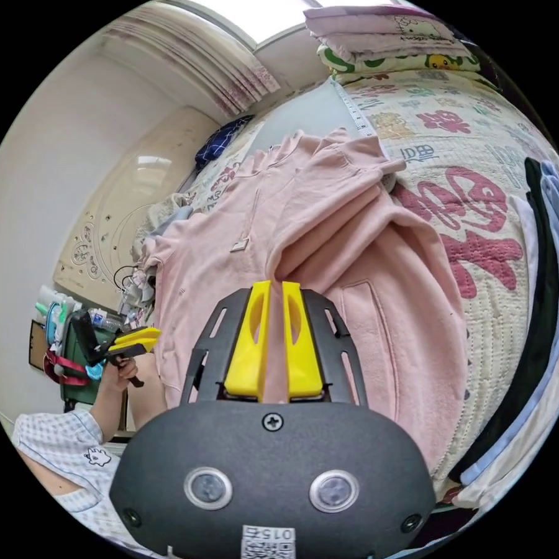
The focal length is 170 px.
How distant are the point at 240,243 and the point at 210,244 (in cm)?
19.2

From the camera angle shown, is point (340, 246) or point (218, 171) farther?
point (218, 171)

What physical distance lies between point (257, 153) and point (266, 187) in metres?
0.335

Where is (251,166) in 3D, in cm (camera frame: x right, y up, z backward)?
(-12.8, 52.8, -71.7)

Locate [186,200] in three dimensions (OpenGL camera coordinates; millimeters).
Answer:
(-747, 646, -1217)

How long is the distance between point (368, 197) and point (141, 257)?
4.697ft

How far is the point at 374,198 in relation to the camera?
0.900 feet

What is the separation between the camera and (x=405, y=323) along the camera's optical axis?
0.206 meters

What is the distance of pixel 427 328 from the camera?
0.624 feet

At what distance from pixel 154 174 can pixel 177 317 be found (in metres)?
1.987

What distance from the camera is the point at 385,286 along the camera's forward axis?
24.1 centimetres

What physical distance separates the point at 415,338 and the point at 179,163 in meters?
2.615

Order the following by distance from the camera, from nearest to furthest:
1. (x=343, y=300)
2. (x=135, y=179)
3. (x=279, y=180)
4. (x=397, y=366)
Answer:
(x=397, y=366)
(x=343, y=300)
(x=279, y=180)
(x=135, y=179)

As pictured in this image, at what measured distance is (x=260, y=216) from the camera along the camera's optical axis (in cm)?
50.1

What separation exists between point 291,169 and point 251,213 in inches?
7.79

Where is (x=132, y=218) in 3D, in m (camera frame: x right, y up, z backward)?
(-1.515, 0.656, -1.374)

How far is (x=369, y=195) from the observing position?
0.269 m

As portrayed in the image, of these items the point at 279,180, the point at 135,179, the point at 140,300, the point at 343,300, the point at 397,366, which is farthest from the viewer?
the point at 135,179

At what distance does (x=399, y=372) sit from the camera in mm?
182

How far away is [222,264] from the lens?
1.709 feet

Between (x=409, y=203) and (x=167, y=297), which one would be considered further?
(x=167, y=297)

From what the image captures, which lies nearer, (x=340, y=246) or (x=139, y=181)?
(x=340, y=246)

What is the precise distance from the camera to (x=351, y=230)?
0.285m
